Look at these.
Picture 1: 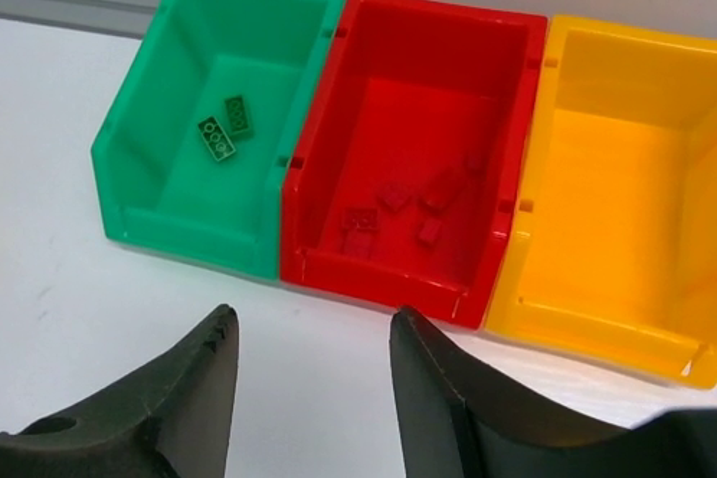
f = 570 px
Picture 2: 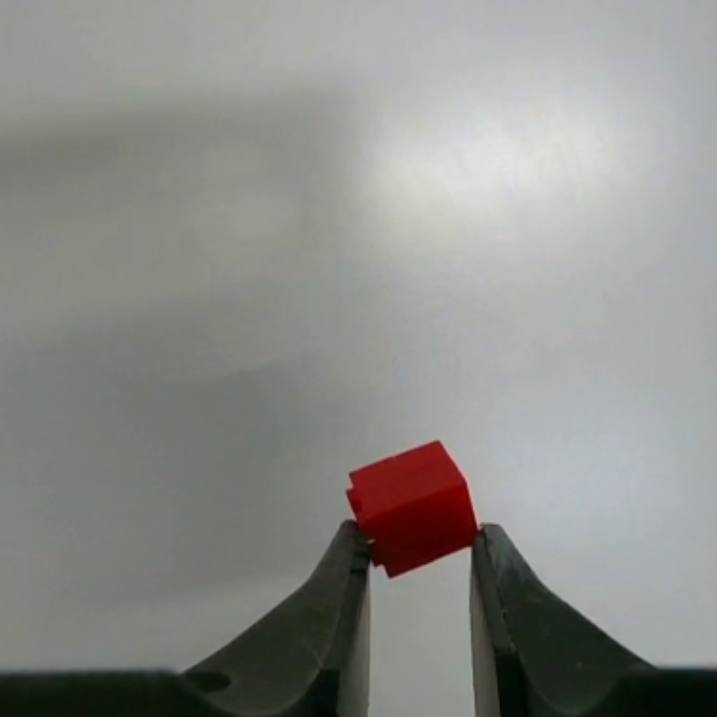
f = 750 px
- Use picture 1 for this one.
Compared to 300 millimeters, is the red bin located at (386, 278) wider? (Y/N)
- N.
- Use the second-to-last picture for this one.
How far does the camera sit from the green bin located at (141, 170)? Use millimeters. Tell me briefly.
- Estimated at 371 millimeters.
